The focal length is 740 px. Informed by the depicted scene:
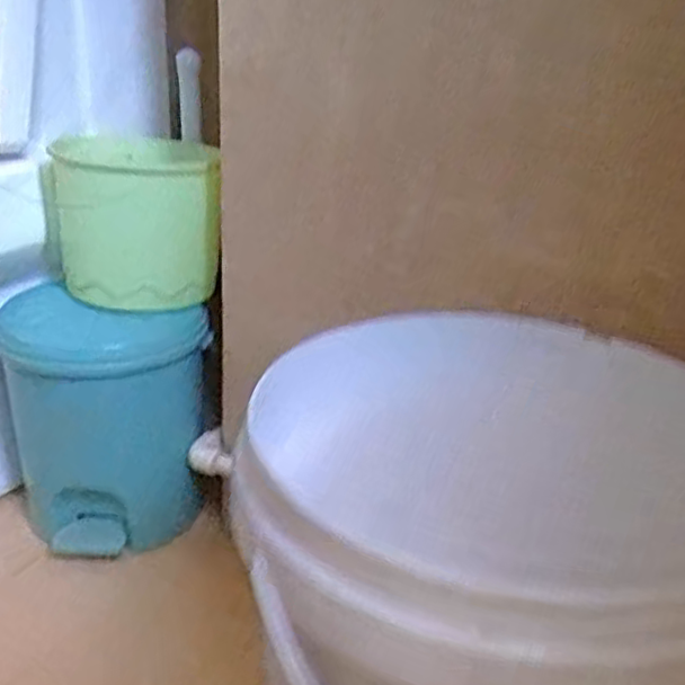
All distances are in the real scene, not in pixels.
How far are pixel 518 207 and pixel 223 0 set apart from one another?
11.81 inches

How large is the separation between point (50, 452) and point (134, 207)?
27.5cm

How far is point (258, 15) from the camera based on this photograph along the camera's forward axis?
60.8cm

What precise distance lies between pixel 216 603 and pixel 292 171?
0.423 metres

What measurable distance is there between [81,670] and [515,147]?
1.949ft

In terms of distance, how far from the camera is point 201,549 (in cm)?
79.7

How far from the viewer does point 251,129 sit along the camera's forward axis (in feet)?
2.175

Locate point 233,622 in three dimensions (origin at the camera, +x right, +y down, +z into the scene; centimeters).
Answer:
(-10.3, 26.4, 70.6)

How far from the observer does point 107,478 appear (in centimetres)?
78.4

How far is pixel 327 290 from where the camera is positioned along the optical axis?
702 mm

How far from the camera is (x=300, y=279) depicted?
2.334 feet

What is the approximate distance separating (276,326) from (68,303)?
0.738 ft

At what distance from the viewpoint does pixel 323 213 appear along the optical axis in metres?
0.669

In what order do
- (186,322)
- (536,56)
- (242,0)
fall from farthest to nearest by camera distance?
(186,322) > (242,0) > (536,56)

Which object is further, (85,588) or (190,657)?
(85,588)

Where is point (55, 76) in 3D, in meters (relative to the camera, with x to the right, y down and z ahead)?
(-0.295, -0.275, 0.756)

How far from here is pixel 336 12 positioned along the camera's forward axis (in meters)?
0.562

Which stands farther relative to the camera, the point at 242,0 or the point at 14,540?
the point at 14,540

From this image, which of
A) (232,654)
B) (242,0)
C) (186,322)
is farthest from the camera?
(186,322)

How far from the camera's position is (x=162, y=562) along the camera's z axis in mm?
795

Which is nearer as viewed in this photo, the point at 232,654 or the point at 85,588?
the point at 232,654

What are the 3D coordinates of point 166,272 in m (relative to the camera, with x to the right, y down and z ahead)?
(-0.174, -0.070, 0.727)

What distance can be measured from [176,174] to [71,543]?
0.405 meters
